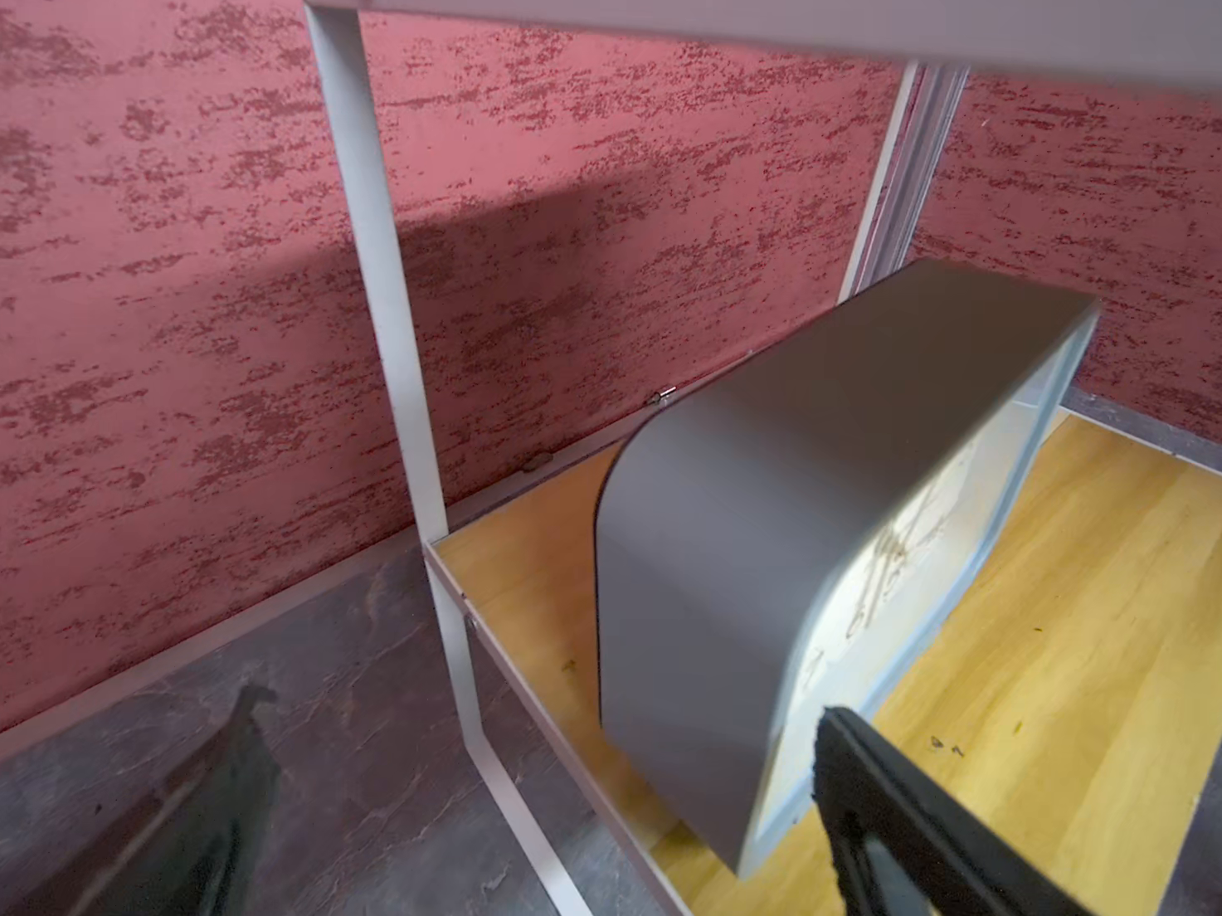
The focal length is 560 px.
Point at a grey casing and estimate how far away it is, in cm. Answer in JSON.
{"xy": [765, 476], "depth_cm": 9.5}
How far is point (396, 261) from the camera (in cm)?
16.4
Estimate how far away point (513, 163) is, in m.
0.374
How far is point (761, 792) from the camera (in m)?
0.103
